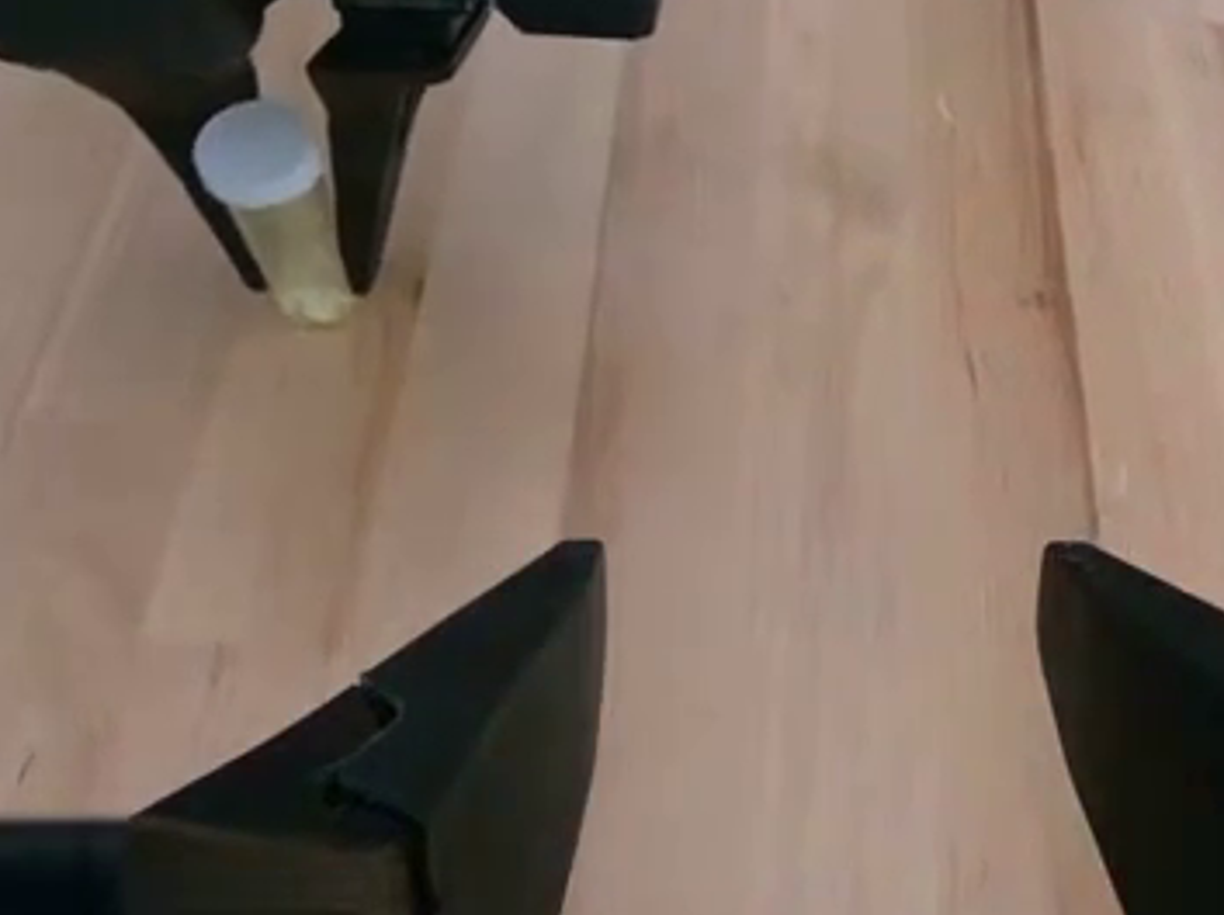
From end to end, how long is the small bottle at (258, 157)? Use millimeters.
61
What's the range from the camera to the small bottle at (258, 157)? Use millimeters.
259
